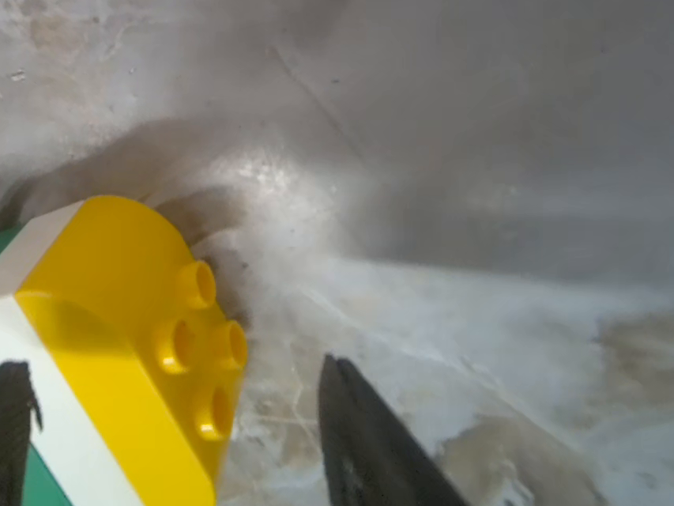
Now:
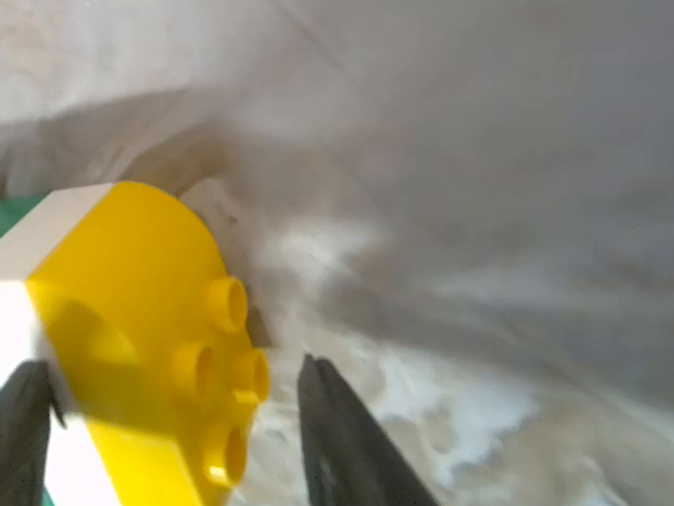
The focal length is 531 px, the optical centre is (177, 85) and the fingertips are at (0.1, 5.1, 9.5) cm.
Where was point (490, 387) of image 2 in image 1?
[442, 407]
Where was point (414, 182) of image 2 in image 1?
[406, 249]
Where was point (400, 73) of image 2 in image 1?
[407, 166]
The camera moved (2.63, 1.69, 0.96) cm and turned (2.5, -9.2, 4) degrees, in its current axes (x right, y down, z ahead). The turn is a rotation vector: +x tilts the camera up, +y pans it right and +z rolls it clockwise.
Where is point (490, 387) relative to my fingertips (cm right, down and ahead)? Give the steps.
Match in image 1: (442, 407)
Lens distortion: small
Without the rotation = (442, 407) rotated by (-2.5, 9.2, -4) degrees = (596, 452)
Parallax in x = 596 - 490 = 106 px
Pixels from centre = 596 - 177 = 419 px
Depth = (focal length × move right - pixels from centre × move ahead) / parallax = (531 × 2.63 - 419 × 0.96) / 106 = (1396.53 - 402.24) / 106 = 994.29 / 106 = 9.4 cm
Right of the camera ≈ 5.6 cm
Down from the camera ≈ 5.0 cm
Offset = (right, down, depth) - fingertips = (5.6, 5.0, 9.4) - (0.1, 5.1, 9.5) = (5.5, -0.1, -0.1) cm
Is that point where the fingertips would close? no
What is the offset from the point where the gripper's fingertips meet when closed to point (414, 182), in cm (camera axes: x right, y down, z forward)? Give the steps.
Match in image 1: (406, 249)
Lens distortion: small
Without the rotation = (406, 249) rotated by (-2.5, 9.2, -4) degrees = (534, 270)
Parallax in x = 534 - 414 = 120 px
Pixels from centre = 534 - 177 = 357 px
Depth = (focal length × move right - pixels from centre × move ahead) / parallax = (531 × 2.63 - 357 × 0.96) / 120 = (1396.53 - 342.72) / 120 = 1053.81 / 120 = 8.8 cm
Right of the camera = (x - centre x) × depth / focal length = (414 - 177) × 8.8 / 531 = 3.9 cm
Down from the camera = (y - centre y) × depth / focal length = (182 - 85) × 8.8 / 531 = 1.6 cm
Offset = (right, down, depth) - fingertips = (3.9, 1.6, 8.8) - (0.1, 5.1, 9.5) = (3.8, -3.5, -0.7) cm
Is that point where the fingertips would close? no
